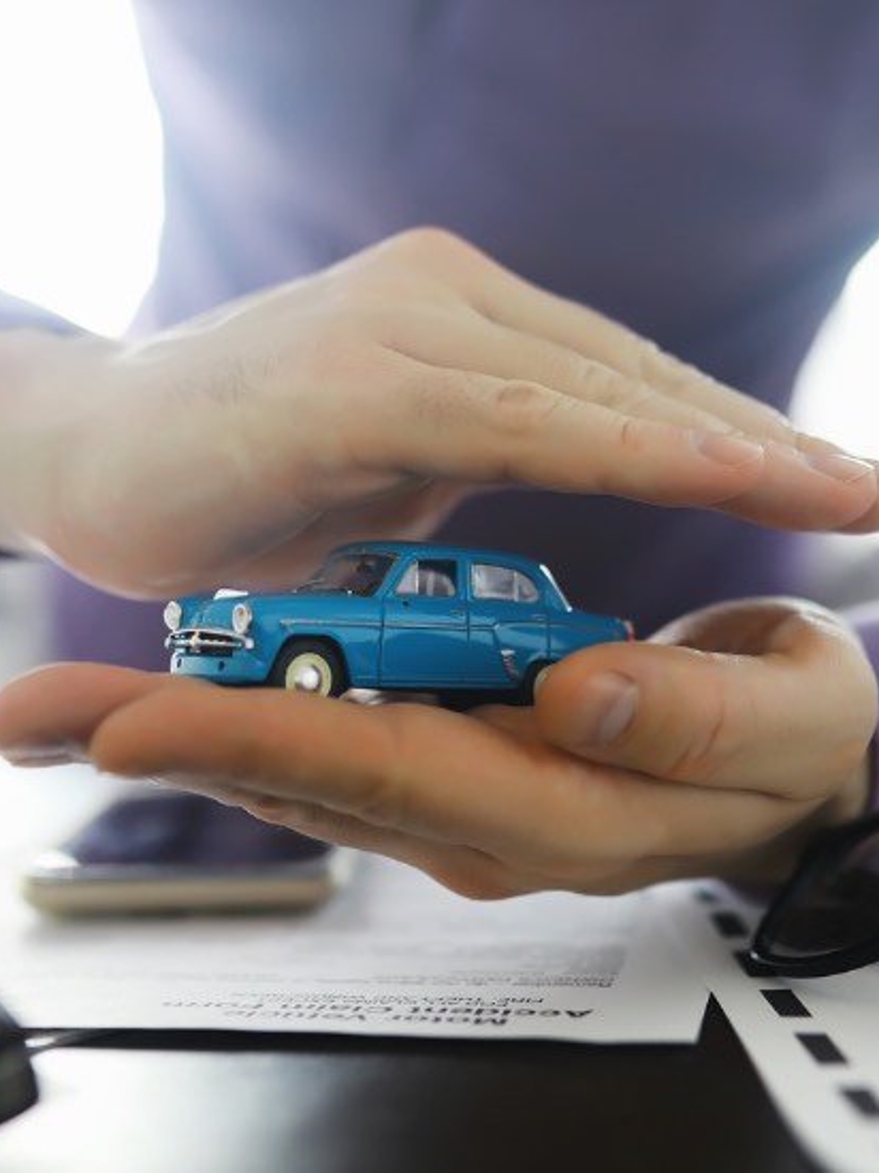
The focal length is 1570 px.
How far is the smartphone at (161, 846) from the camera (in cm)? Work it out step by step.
Edge pixels: (23, 874), (339, 866)
Real size across the view ≈ 7.0 cm
Apparent size = √((339 − 23)² + (874 − 866)²) = 316 px
Distance from the camera = focal length × real size ÷ apparent size = 1570 × 7.0 ÷ 316 = 34.8 cm
